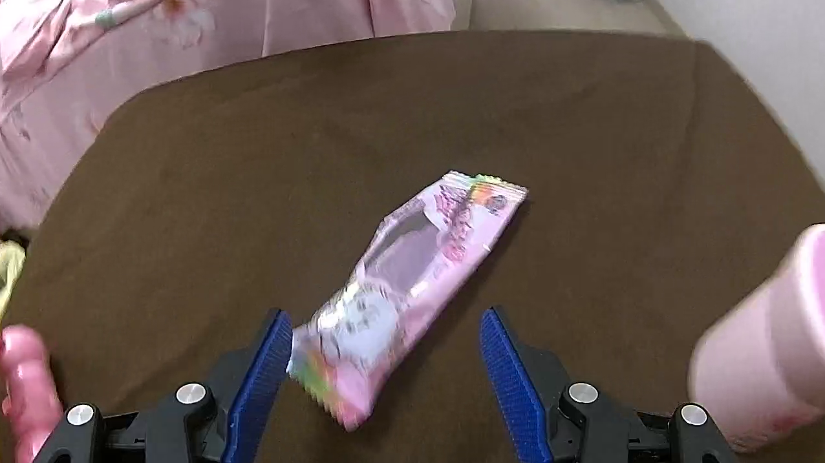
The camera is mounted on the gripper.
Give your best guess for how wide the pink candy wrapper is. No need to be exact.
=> approx. 3 cm
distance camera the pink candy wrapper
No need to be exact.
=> approx. 15 cm
